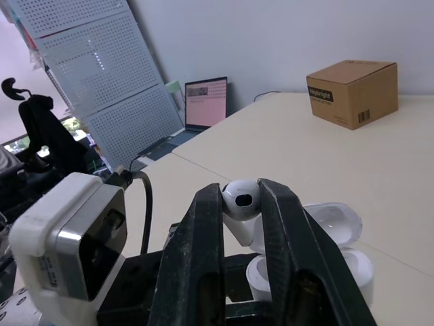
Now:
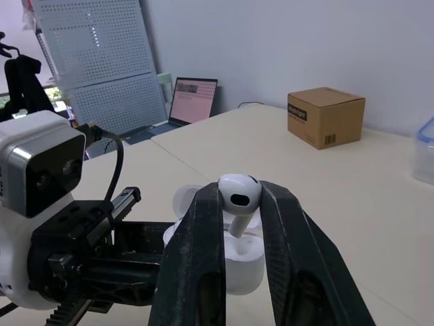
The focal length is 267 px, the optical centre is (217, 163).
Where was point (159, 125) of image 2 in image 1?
[177, 135]
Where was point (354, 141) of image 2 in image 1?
[391, 112]
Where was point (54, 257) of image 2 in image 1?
out of view
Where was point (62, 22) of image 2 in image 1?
[66, 54]
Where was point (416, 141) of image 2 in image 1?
out of view
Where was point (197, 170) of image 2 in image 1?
[227, 176]
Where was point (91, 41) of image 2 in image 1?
[96, 65]
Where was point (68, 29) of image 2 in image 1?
[72, 59]
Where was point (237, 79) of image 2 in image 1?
[247, 71]
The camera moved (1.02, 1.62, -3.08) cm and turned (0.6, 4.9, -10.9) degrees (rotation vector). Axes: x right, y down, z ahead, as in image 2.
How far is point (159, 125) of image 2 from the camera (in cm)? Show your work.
Same point in image 1: (177, 135)
Lens distortion: small
Without the rotation = (177, 135) rotated by (-0.6, -4.9, 10.9) degrees = (159, 128)
Disparity in y = 128 − 125 = 3 px, too small to triangulate
Depth ≈ 131.5 cm
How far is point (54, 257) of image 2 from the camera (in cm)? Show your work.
Same point in image 1: out of view, so can't triangulate
Depth ≈ 13.8 cm
